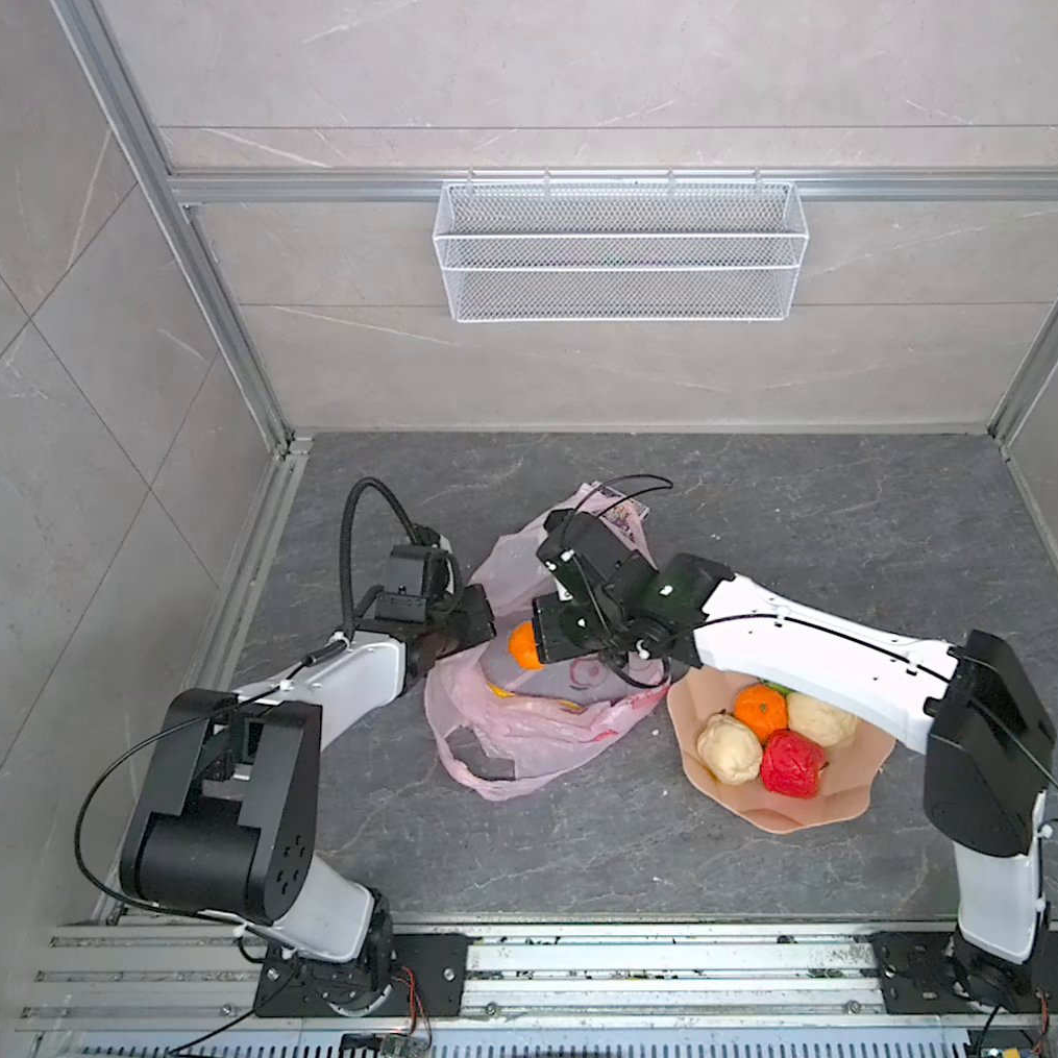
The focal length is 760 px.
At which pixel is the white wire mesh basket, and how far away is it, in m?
(547, 231), 0.938 m
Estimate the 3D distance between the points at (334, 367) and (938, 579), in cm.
94.6
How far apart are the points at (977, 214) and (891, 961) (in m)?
0.883
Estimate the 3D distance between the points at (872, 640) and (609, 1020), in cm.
48.7
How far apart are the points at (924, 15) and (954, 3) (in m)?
0.030
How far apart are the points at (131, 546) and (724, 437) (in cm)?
83.9
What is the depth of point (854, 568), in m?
1.070
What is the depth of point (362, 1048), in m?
0.729
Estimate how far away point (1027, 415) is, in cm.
121.7
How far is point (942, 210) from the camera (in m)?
0.980
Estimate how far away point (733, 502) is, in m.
1.141
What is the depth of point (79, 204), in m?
0.820
